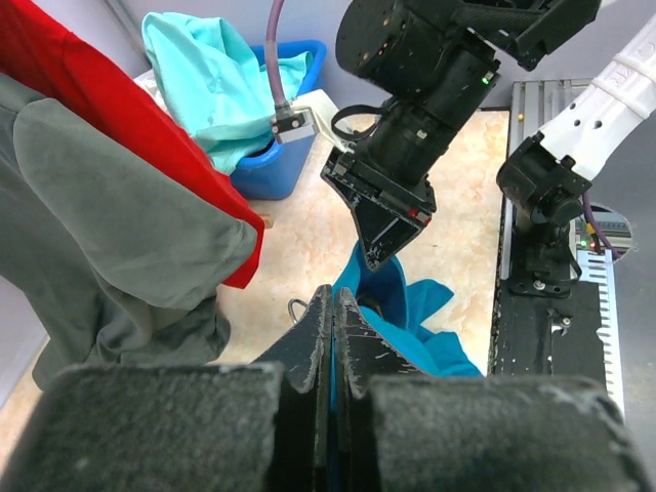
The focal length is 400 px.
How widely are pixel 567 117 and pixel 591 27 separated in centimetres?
33.3

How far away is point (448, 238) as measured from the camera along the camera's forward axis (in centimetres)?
58.2

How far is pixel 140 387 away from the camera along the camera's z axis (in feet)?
0.109

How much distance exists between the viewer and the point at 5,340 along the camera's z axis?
0.659 meters

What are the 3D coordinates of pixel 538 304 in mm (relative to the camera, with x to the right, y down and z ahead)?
(254, 72, 491)

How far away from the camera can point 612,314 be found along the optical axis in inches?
18.27

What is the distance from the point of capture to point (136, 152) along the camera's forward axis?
312mm

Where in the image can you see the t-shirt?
(415, 313)

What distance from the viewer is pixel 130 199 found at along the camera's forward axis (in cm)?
27.4

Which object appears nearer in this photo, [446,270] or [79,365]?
[446,270]

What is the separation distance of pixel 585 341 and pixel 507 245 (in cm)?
15.1

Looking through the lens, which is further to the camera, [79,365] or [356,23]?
[79,365]

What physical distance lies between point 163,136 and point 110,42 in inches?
25.05

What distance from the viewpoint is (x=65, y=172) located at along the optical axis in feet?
0.819

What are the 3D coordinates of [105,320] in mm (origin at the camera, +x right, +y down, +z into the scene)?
(-366, 118, 637)

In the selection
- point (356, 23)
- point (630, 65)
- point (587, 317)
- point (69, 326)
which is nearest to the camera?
point (356, 23)

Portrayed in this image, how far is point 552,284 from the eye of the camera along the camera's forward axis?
492 mm

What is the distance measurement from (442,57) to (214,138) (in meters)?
0.400
